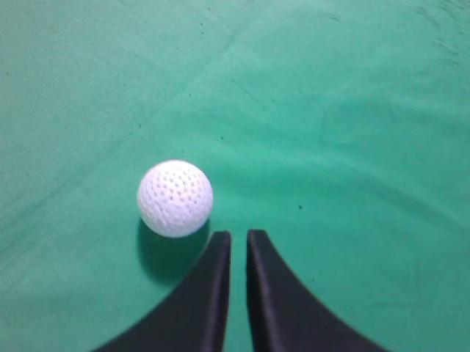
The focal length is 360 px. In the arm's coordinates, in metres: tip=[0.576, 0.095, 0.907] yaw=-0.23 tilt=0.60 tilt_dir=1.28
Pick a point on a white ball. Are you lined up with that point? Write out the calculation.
White ball: pixel (175, 197)
Going straight down, the gripper lands at: (232, 255)
Error right in the image ≈ -0.029 m
Error up in the image ≈ 0.027 m
Image right, in the arm's axes = (cos(yaw), sin(yaw)) = (cos(-0.23), sin(-0.23)) = (0.974, -0.228)
Image up, in the arm's axes = (-sin(yaw), cos(yaw)) = (0.228, 0.974)
Move = error right × image right + error up × image up = -0.029 × (0.974, -0.228) + 0.027 × (0.228, 0.974) = (-0.022, 0.033) m
Target = tip + move = (0.576, 0.095) + (-0.022, 0.033) = (0.554, 0.128) m
Distance to move = √((-0.022)² + 0.033²) = 0.040 m
Lined up (within 0.02 m)? 0.040 ≥ 0.02, so no
